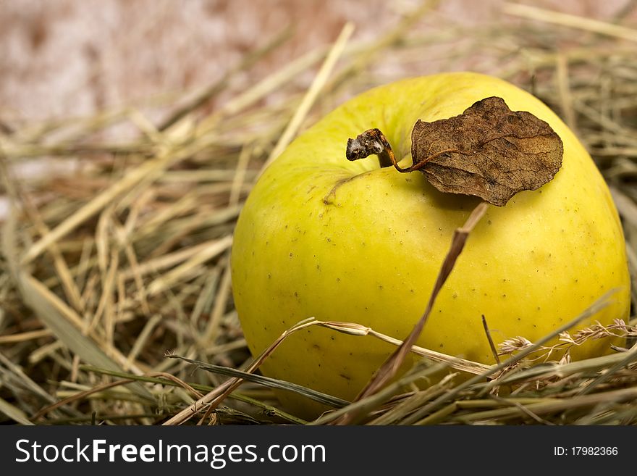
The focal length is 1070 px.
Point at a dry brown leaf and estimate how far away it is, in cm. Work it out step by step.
Pixel: (475, 151)
Edges: (347, 148), (562, 153)
Apparent span = sqrt((562 - 347)^2 + (153 - 148)^2) = 215 px
Real span: about 4.3 cm
Distance = focal length * real span / apparent span = 1070 * 4.3 / 215 = 21.4 cm
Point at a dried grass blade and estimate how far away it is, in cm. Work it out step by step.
Pixel: (419, 325)
Edges: (345, 423), (484, 203)
Apparent span = sqrt((484 - 345)^2 + (423 - 203)^2) = 260 px
Real span: about 4.8 cm
Distance = focal length * real span / apparent span = 1070 * 4.8 / 260 = 19.8 cm
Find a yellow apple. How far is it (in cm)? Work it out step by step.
Pixel: (410, 243)
Edges: (231, 264), (619, 223)
Apparent span = sqrt((619 - 231)^2 + (264 - 223)^2) = 390 px
Real span: about 7.9 cm
Distance = focal length * real span / apparent span = 1070 * 7.9 / 390 = 21.7 cm
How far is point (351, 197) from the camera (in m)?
0.219
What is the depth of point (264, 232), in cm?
22.8
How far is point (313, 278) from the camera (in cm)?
21.8
